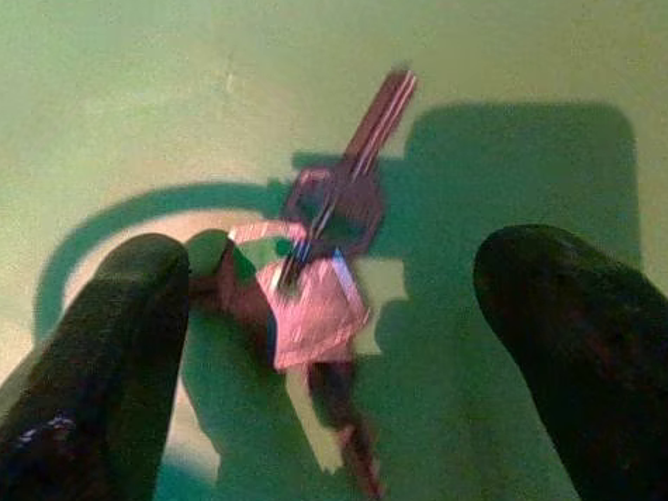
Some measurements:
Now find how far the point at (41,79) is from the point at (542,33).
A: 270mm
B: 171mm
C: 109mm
C: 109mm
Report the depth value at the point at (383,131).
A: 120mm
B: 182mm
A: 120mm
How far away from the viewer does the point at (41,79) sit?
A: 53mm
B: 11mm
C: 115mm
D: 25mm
C: 115mm
